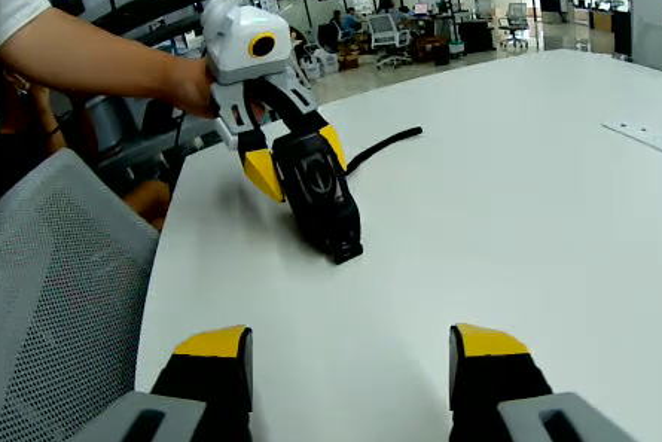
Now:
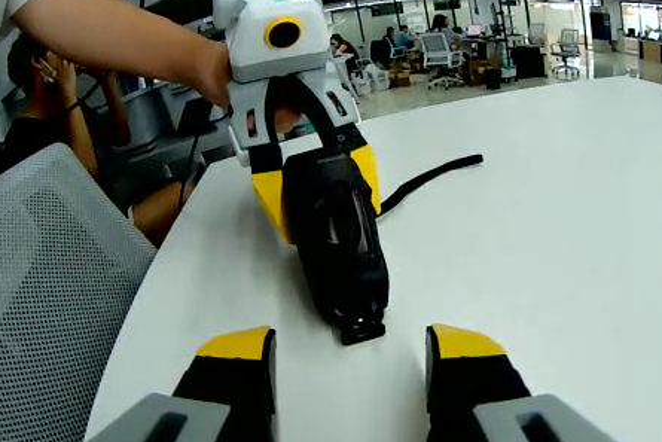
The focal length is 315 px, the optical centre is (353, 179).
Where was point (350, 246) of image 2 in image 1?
[329, 194]
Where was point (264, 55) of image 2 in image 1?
[247, 62]
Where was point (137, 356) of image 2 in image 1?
[165, 317]
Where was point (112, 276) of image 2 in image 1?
[124, 262]
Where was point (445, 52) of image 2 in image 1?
[392, 32]
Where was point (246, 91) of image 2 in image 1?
[228, 91]
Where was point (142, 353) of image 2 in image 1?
[168, 313]
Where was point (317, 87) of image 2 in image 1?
[282, 85]
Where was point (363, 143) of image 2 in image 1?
[326, 124]
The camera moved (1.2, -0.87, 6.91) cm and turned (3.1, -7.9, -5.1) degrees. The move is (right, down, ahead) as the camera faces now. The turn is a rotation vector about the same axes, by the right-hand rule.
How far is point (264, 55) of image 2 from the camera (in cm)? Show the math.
Same point in image 1: (247, 62)
Lens distortion: too large to triangulate
Estimated depth ≈ 21.1 cm
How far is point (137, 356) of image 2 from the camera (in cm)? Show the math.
Same point in image 1: (165, 317)
Lens distortion: too large to triangulate
Estimated depth ≈ 15.1 cm
